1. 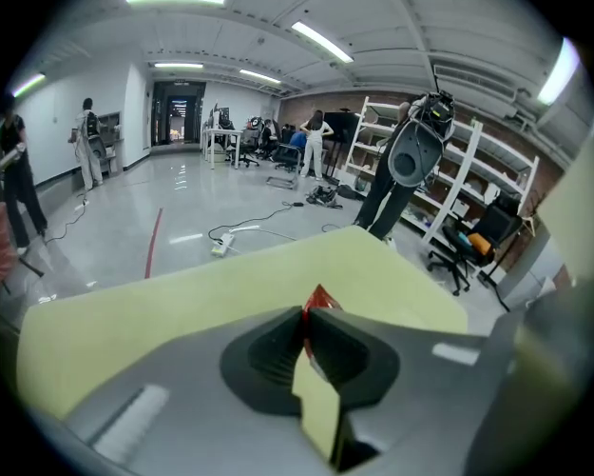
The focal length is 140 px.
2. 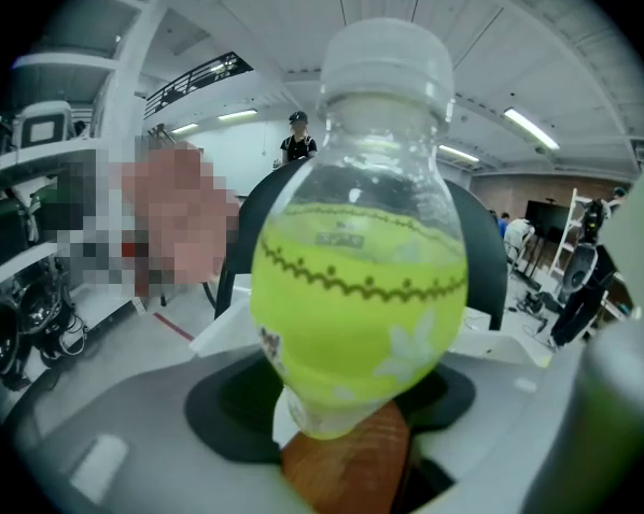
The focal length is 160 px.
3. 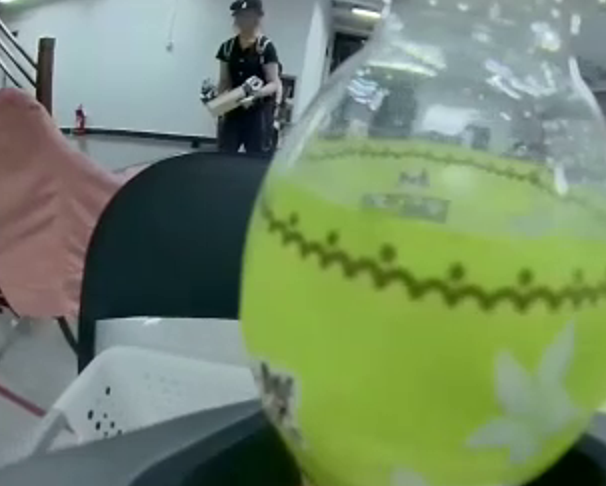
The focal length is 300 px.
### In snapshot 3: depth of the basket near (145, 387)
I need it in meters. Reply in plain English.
Seen from the camera, the basket near (145, 387) lies at a depth of 0.30 m.

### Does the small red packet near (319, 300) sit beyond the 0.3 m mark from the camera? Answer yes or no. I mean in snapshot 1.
No

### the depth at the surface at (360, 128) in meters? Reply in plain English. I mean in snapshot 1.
The surface at (360, 128) sits 2.25 m from the camera.

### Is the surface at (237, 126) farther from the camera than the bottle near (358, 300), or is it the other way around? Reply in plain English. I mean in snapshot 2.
From the camera's viewpoint, the farther of the surface at (237, 126) and the bottle near (358, 300) is the surface at (237, 126).

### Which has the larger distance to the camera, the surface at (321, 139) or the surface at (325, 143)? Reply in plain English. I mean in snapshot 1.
Between the surface at (321, 139) and the surface at (325, 143), the object deeper in the scene is the surface at (325, 143).

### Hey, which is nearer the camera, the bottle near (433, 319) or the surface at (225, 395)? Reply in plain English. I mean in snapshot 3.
When the bottle near (433, 319) and the surface at (225, 395) are compared by distance to the camera, the closer is the bottle near (433, 319).

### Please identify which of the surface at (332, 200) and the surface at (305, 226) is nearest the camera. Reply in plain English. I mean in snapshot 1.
From the camera's viewpoint, the closer of the surface at (332, 200) and the surface at (305, 226) is the surface at (305, 226).

